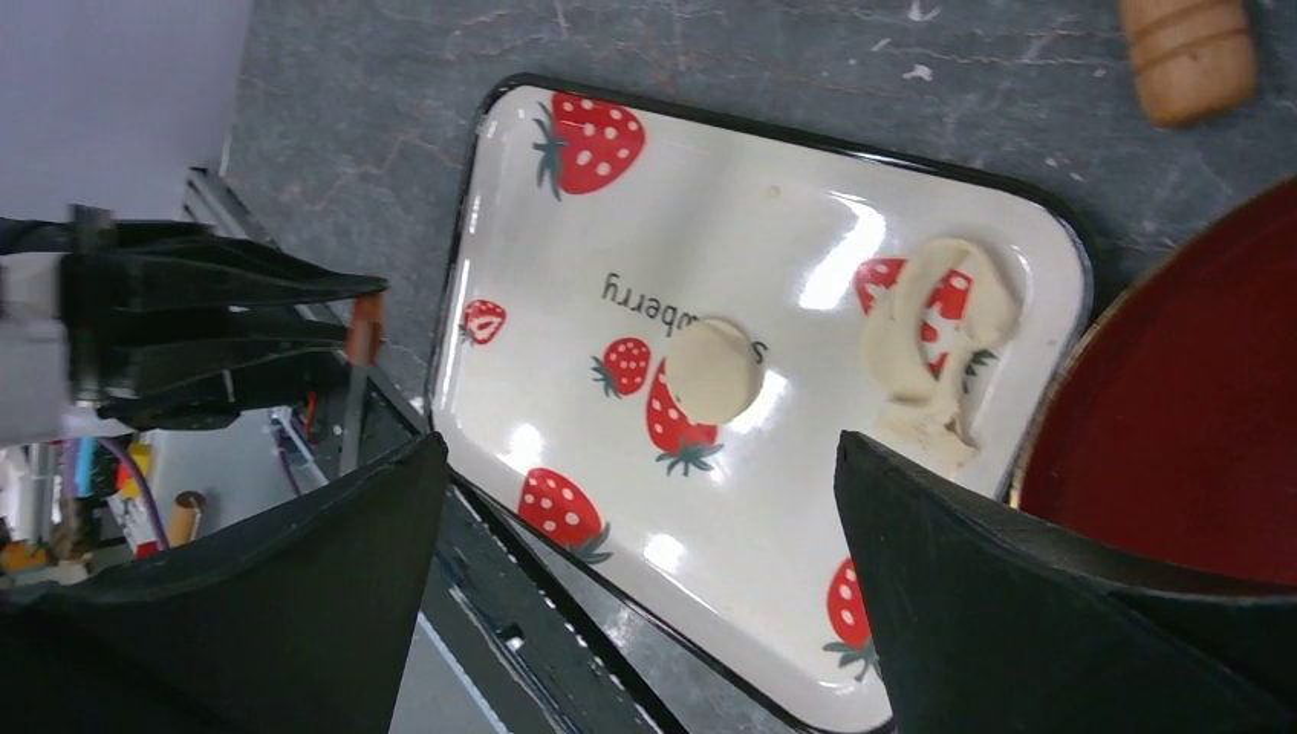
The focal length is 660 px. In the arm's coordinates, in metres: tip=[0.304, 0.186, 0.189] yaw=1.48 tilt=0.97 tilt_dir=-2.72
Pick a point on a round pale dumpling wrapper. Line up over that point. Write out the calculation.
Round pale dumpling wrapper: at (713, 373)
Where the gripper would land: (878, 382)
Offset right in the image ≈ -0.082 m
Offset up in the image ≈ 0.001 m
Image right, in the arm's axes = (cos(yaw), sin(yaw)) = (cos(1.48), sin(1.48)) = (0.091, 0.996)
Image up, in the arm's axes = (-sin(yaw), cos(yaw)) = (-0.996, 0.091)
Move = offset right × image right + offset up × image up = -0.082 × (0.091, 0.996) + 0.001 × (-0.996, 0.091) = (-0.008, -0.082) m
Goal = tip + move = (0.304, 0.186) + (-0.008, -0.082) = (0.296, 0.104) m
Distance to move = √((-0.008)² + (-0.082)²) = 0.082 m
Lined up before moving (within 0.02 m)? 0.082 ≥ 0.02, so no
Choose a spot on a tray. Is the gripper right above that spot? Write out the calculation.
Tray: at (659, 214)
Where the gripper would land: (878, 382)
Offset right in the image ≈ -0.117 m
Offset up in the image ≈ 0.085 m
Image right, in the arm's axes = (cos(yaw), sin(yaw)) = (cos(1.48), sin(1.48)) = (0.091, 0.996)
Image up, in the arm's axes = (-sin(yaw), cos(yaw)) = (-0.996, 0.091)
Move = offset right × image right + offset up × image up = -0.117 × (0.091, 0.996) + 0.085 × (-0.996, 0.091) = (-0.095, -0.109) m
Goal = tip + move = (0.304, 0.186) + (-0.095, -0.109) = (0.209, 0.077) m
Distance to move = √((-0.095)² + (-0.109)²) = 0.145 m
Lined up (within 0.02 m)? 0.145 ≥ 0.02, so no
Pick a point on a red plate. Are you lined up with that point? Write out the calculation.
Red plate: at (1160, 473)
Where the gripper would land: (878, 382)
Offset right in the image ≈ 0.102 m
Offset up in the image ≈ -0.028 m
Image right, in the arm's axes = (cos(yaw), sin(yaw)) = (cos(1.48), sin(1.48)) = (0.091, 0.996)
Image up, in the arm's axes = (-sin(yaw), cos(yaw)) = (-0.996, 0.091)
Move = offset right × image right + offset up × image up = 0.102 × (0.091, 0.996) + (-0.028) × (-0.996, 0.091) = (0.037, 0.099) m
Goal = tip + move = (0.304, 0.186) + (0.037, 0.099) = (0.341, 0.285) m
Distance to move = √(0.037² + 0.099²) = 0.106 m
Lined up (within 0.02 m)? 0.106 ≥ 0.02, so no
